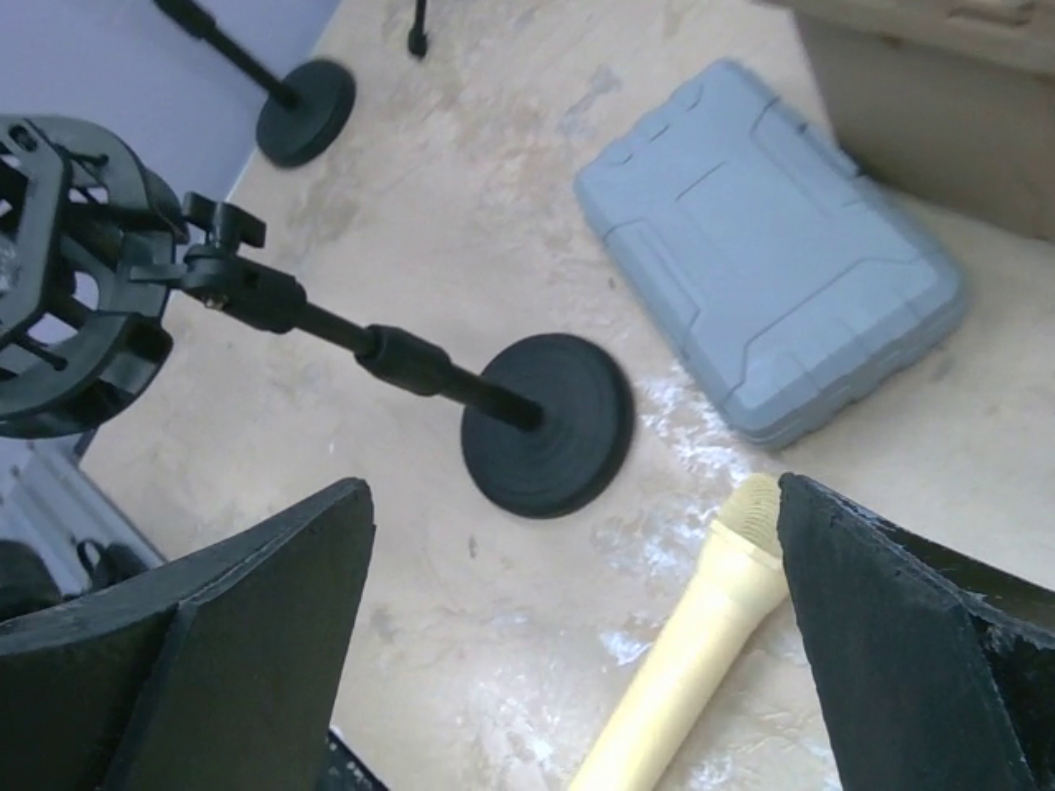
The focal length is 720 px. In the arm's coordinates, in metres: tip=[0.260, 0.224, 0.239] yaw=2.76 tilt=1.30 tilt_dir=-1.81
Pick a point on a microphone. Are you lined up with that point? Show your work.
Microphone: pixel (736, 592)
Going straight down, the gripper lands at: (800, 651)
Gap right in the picture ≈ -0.016 m
Gap up in the picture ≈ 0.021 m
Picture right, in the arm's axes = (cos(yaw), sin(yaw)) = (cos(2.76), sin(2.76)) = (-0.928, 0.372)
Picture up, in the arm's axes = (-sin(yaw), cos(yaw)) = (-0.372, -0.928)
Move = gap right * picture right + gap up * picture up = -0.016 * (-0.928, 0.372) + 0.021 * (-0.372, -0.928) = (0.007, -0.025) m
Goal = tip + move = (0.260, 0.224) + (0.007, -0.025) = (0.267, 0.199) m
Distance to move = sqrt(0.007^2 + (-0.025)^2) = 0.026 m
Lined up (within 0.02 m)? 0.026 >= 0.02, so no
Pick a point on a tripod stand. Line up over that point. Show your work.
Tripod stand: pixel (71, 213)
Going straight down, the gripper lands at: (800, 651)
Gap right in the picture ≈ -0.146 m
Gap up in the picture ≈ 0.107 m
Picture right, in the arm's axes = (cos(yaw), sin(yaw)) = (cos(2.76), sin(2.76)) = (-0.928, 0.372)
Picture up, in the arm's axes = (-sin(yaw), cos(yaw)) = (-0.372, -0.928)
Move = gap right * picture right + gap up * picture up = -0.146 * (-0.928, 0.372) + 0.107 * (-0.372, -0.928) = (0.096, -0.154) m
Goal = tip + move = (0.260, 0.224) + (0.096, -0.154) = (0.356, 0.070) m
Distance to move = sqrt(0.096^2 + (-0.154)^2) = 0.181 m
Lined up before the move (within 0.02 m)? 0.181 >= 0.02, so no
